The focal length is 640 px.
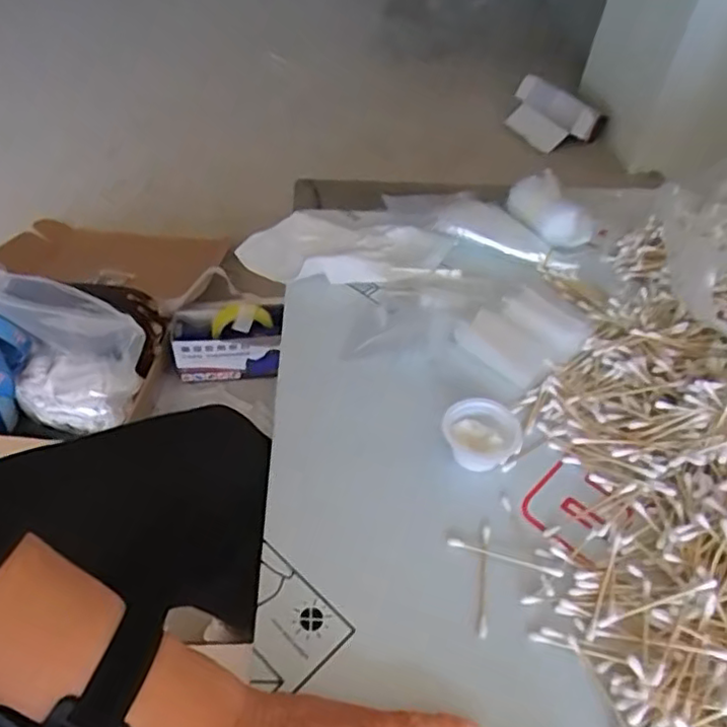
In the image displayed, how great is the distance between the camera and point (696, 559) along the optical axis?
40.6 centimetres

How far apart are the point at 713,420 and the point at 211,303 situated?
2.878 ft

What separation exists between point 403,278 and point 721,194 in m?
0.299

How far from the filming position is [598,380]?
1.687 feet

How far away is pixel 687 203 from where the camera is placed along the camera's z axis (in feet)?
1.951

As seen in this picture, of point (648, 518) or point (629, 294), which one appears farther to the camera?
point (629, 294)

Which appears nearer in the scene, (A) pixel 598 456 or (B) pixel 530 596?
(B) pixel 530 596

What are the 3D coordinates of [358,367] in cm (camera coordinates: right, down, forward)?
(-0.4, 0.3, 52.4)

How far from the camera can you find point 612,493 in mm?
446

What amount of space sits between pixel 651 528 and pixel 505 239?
12.44 inches

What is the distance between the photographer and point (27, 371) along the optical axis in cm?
93.0

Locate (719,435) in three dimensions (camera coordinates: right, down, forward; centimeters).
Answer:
(24.2, 4.9, 44.6)

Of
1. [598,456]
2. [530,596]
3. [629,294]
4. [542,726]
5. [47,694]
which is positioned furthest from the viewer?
[629,294]

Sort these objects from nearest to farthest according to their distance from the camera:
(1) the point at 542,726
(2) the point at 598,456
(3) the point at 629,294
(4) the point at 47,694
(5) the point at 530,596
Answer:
(4) the point at 47,694, (1) the point at 542,726, (5) the point at 530,596, (2) the point at 598,456, (3) the point at 629,294

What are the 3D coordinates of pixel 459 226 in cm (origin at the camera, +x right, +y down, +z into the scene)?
(9.3, -13.3, 62.9)

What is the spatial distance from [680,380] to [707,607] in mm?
178

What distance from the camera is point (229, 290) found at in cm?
116.6

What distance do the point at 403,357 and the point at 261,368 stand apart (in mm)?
596

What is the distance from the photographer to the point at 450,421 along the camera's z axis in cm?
46.1

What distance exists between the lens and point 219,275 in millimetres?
1162

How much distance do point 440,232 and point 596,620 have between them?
37.7 centimetres

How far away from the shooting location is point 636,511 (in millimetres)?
437
